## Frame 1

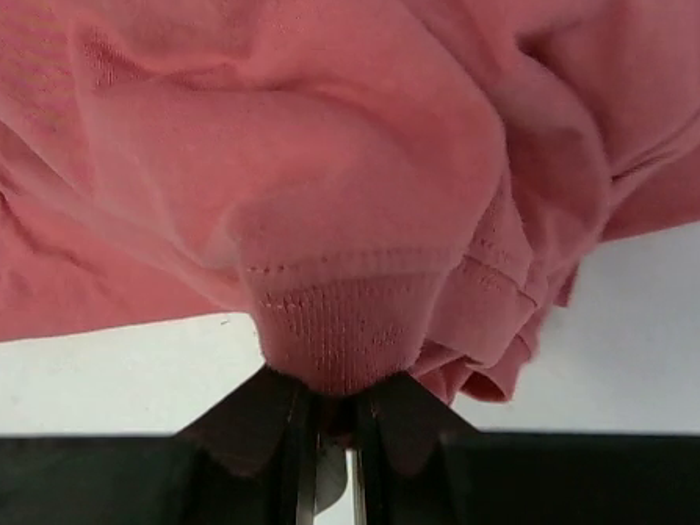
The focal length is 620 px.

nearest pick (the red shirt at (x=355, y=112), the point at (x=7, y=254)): red shirt at (x=355, y=112)
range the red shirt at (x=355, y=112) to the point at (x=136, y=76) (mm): 63
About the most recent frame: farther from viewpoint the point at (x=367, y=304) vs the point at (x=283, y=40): point at (x=283, y=40)
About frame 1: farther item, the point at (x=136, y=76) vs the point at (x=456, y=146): point at (x=136, y=76)
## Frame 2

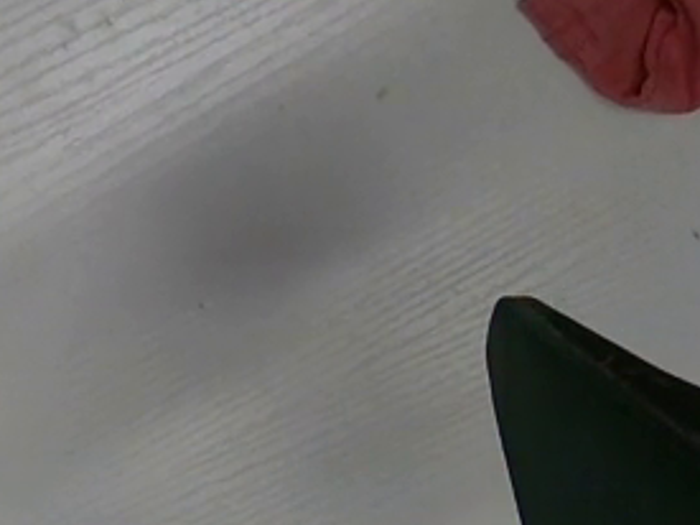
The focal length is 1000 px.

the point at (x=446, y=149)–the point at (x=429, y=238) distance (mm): 24
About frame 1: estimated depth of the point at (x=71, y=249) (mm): 248
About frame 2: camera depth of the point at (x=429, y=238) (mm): 272
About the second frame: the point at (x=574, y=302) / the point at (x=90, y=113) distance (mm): 140
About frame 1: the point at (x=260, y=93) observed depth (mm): 137
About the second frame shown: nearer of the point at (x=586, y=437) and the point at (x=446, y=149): point at (x=586, y=437)
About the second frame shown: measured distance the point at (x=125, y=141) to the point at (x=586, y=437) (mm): 177
